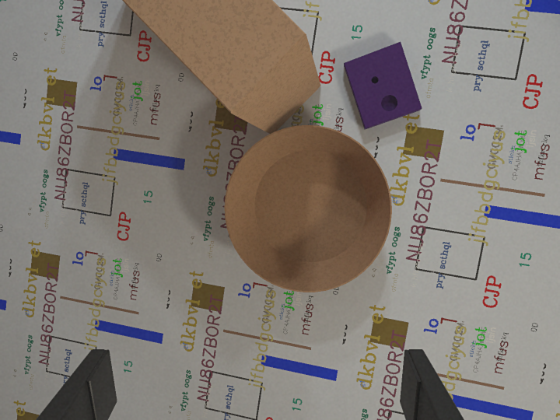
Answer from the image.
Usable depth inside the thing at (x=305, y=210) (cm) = 4.2
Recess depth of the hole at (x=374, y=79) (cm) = 0.8
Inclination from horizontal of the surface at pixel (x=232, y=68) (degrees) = 0
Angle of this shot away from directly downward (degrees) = 10
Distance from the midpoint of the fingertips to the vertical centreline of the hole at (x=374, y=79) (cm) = 15.7
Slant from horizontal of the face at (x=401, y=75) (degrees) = 0
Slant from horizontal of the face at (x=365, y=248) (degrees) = 67
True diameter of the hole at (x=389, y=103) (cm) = 1.4
